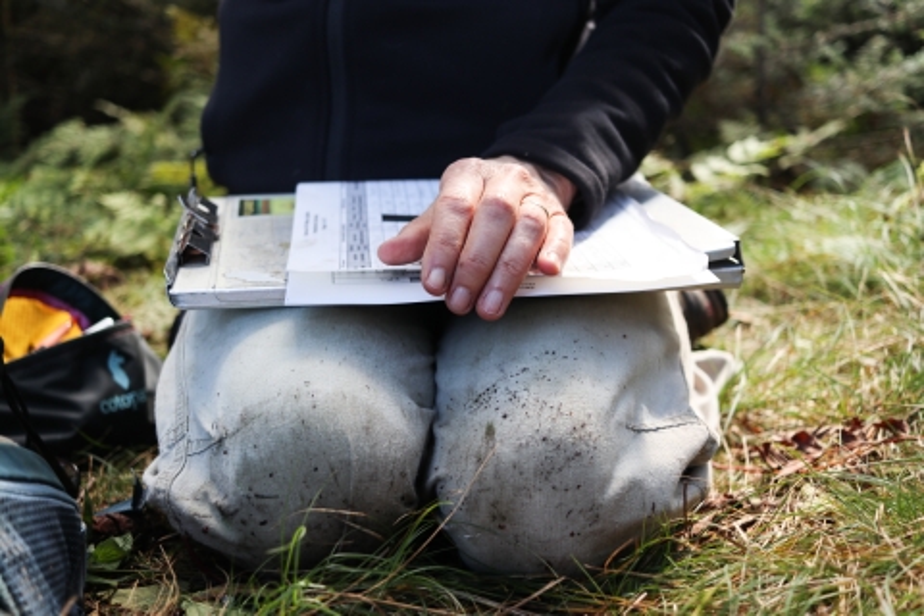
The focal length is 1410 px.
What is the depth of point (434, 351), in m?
0.860
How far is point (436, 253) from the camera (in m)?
0.749
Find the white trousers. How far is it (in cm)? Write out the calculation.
Position in the image: (434, 426)
Edges: (162, 432), (717, 420)
Size in the image = sqrt((717 - 162)^2 + (432 - 420)^2) = 555 px
Real size ≈ 30.9 cm
Depth = focal length * real size / size in the image = 1410 * 30.9 / 555 = 78.5 cm
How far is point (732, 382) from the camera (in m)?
0.994
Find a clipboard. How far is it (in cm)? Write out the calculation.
Position in the image: (262, 243)
Edges: (170, 255), (736, 243)
Size in the image = sqrt((736 - 170)^2 + (255 - 243)^2) = 566 px
Real size ≈ 33.5 cm
Depth = focal length * real size / size in the image = 1410 * 33.5 / 566 = 83.5 cm
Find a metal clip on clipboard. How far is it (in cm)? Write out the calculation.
Position in the image: (193, 228)
Edges: (168, 287), (201, 151)
Size in the image = sqrt((201 - 168)^2 + (287 - 151)^2) = 140 px
Real size ≈ 8.4 cm
Depth = focal length * real size / size in the image = 1410 * 8.4 / 140 = 84.6 cm
